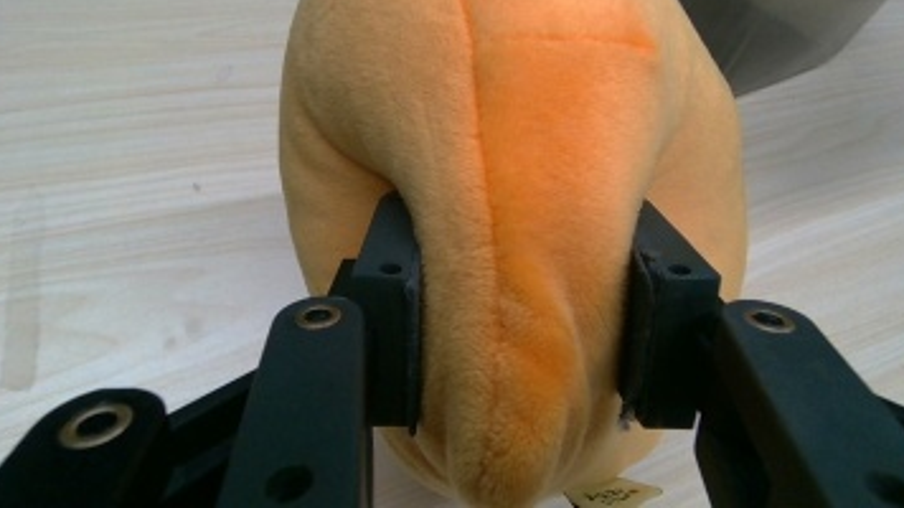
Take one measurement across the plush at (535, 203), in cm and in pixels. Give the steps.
Physical span ≈ 10.4 cm
Opposite edges: (288, 203), (742, 203)
Span in the image = 742 - 288 = 454 px
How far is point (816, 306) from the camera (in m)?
0.250
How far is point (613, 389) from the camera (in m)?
0.086
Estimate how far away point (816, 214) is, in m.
0.294
